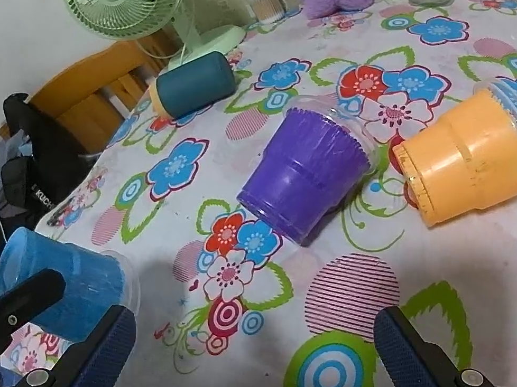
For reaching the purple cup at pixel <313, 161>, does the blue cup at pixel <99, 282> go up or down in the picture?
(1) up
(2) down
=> 1
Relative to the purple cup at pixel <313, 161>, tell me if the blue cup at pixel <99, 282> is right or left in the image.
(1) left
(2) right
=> 1
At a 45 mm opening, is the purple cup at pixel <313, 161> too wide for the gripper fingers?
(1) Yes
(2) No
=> 1
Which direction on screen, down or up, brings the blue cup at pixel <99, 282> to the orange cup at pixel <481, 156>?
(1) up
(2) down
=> 1
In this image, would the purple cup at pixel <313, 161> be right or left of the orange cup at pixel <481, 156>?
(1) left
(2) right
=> 1
